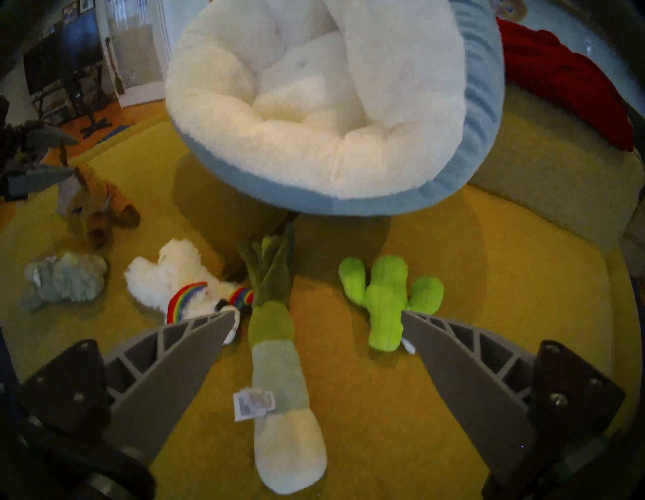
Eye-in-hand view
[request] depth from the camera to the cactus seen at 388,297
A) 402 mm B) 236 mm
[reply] B
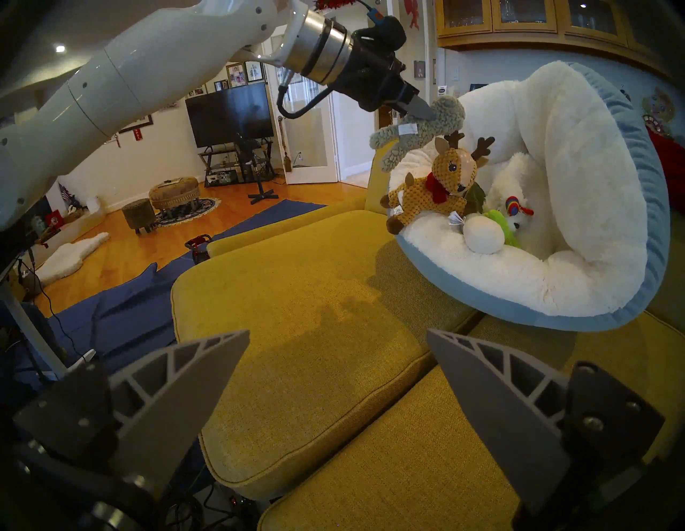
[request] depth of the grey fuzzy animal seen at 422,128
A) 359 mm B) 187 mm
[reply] A
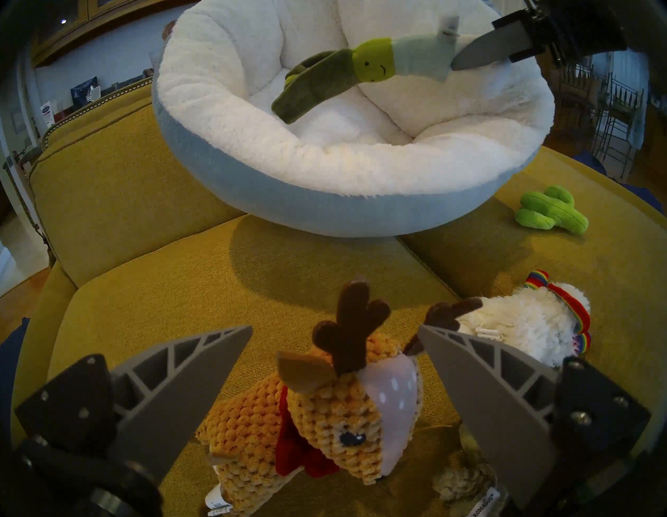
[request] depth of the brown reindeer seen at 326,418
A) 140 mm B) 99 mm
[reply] B
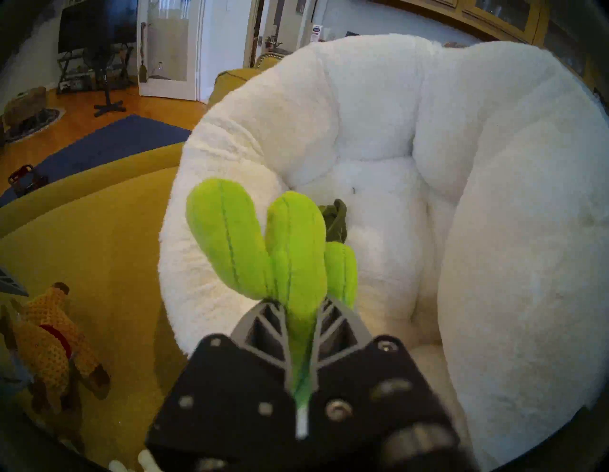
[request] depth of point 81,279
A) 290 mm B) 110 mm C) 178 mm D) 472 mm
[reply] A
